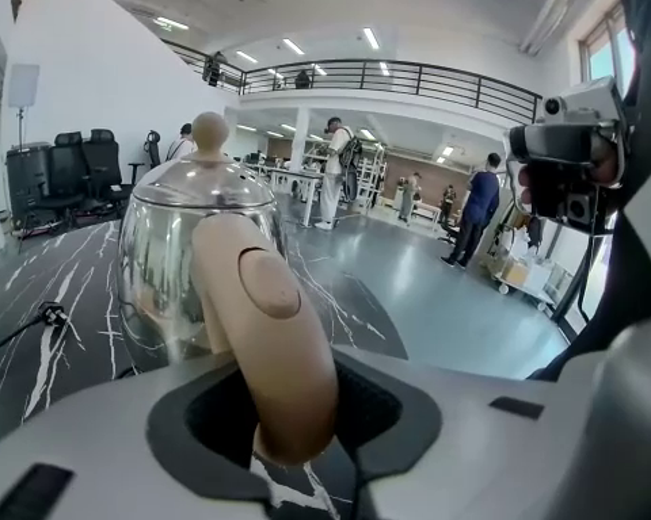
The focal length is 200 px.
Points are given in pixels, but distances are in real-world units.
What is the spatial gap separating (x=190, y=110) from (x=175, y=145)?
1.574m

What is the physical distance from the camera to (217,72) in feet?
12.110

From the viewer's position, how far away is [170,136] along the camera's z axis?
2531mm

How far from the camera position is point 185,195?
9.7 cm

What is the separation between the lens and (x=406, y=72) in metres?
3.395

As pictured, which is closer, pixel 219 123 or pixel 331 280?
pixel 219 123

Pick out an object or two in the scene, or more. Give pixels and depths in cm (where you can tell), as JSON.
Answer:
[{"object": "electric kettle", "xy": [171, 257]}, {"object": "railed mezzanine", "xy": [398, 71], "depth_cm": 341.9}]

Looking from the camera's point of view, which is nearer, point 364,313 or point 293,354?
point 293,354

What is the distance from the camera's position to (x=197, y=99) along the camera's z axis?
2.792 metres

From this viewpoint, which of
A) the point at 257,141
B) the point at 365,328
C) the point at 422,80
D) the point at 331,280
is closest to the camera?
the point at 365,328

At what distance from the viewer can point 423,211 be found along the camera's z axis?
5647 mm

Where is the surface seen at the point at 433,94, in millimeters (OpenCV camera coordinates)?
(2444, -3445, 3456)

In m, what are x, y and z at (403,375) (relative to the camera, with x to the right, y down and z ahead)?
(0.033, 0.047, 0.077)

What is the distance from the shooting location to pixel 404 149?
5401 millimetres

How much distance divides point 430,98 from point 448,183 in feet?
8.611

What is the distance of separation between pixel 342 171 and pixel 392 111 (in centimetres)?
219.3

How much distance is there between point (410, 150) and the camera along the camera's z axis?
537.4 cm

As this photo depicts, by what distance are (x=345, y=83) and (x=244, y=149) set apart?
314.8 cm
